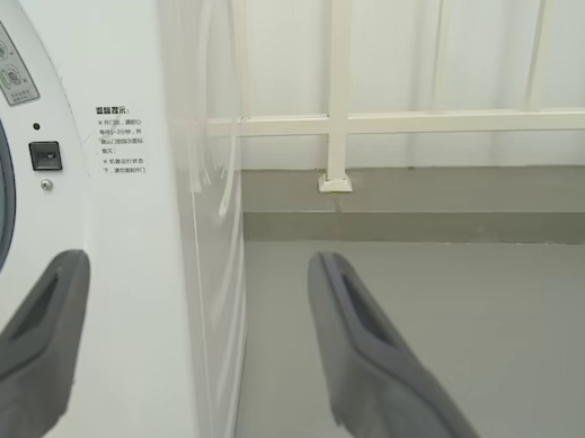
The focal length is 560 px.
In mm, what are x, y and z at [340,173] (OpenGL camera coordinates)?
(110, 111, -1405)

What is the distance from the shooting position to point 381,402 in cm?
8.0

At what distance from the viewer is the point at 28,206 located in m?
0.395

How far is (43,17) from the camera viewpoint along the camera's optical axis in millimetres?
321

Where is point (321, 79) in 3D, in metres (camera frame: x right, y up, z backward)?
(0.064, 0.343, -1.396)

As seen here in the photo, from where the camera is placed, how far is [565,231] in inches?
50.29

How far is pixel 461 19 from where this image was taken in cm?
133.4

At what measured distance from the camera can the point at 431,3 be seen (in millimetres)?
1333

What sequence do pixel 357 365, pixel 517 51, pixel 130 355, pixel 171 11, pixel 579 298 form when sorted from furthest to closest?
pixel 517 51 > pixel 579 298 > pixel 130 355 > pixel 171 11 > pixel 357 365

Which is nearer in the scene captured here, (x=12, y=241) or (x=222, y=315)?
(x=12, y=241)

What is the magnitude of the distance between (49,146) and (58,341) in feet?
1.084

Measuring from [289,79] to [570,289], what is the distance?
2.480ft

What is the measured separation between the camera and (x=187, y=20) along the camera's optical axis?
0.384 m

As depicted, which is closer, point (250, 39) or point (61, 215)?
point (61, 215)

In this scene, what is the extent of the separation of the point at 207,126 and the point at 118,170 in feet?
0.477

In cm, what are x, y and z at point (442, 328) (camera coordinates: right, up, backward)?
(24.7, -18.7, -100.8)

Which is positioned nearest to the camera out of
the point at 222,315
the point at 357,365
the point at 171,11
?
the point at 357,365

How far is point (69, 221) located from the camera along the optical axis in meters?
0.398

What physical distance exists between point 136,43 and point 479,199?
1.118m

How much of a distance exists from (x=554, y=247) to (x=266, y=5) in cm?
83.4

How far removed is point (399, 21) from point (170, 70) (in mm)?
1110

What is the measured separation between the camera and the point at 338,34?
4.144 ft

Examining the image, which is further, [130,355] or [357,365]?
[130,355]
